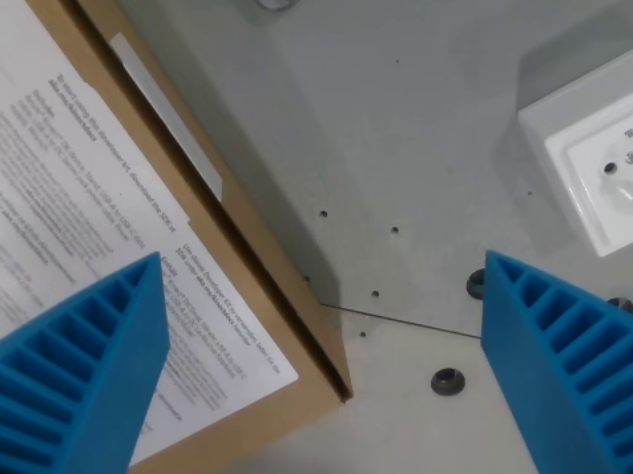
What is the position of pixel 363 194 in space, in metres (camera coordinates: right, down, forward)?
(0.023, -0.021, 0.388)

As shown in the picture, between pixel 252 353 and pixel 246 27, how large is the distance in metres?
0.14

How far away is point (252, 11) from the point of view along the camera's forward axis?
1.160 ft

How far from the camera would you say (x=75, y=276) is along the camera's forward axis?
0.34 meters

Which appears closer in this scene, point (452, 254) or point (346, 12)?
point (346, 12)

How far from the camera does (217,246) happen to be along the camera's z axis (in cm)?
33.3

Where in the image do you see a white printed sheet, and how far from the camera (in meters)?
[37, 179], 0.325 meters

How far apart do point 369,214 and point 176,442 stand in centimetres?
14.3

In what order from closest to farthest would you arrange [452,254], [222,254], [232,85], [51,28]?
[51,28], [222,254], [232,85], [452,254]

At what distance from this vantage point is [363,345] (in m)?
0.42

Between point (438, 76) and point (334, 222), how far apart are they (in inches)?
3.33

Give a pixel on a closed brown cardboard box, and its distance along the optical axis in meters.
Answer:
(290, 300), 0.348 meters

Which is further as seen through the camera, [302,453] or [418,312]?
[302,453]

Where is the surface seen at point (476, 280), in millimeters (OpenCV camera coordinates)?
(81, 22, 407)

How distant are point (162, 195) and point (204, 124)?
0.06 meters

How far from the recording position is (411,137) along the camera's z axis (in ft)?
1.24

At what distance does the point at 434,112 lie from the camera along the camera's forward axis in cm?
37.2

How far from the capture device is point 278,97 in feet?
1.21

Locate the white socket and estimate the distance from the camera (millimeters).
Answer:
(627, 148), 341 millimeters

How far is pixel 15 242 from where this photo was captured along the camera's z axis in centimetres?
33.6
